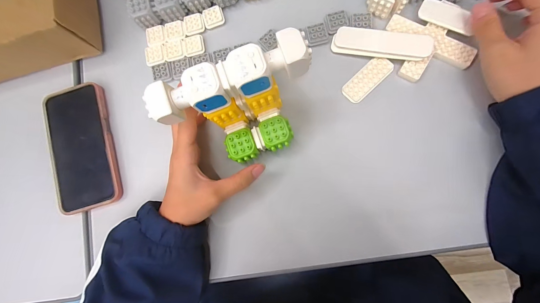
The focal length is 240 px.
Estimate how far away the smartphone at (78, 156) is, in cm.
32.6
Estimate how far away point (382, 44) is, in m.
0.286
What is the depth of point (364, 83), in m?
0.293
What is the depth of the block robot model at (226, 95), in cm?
23.1
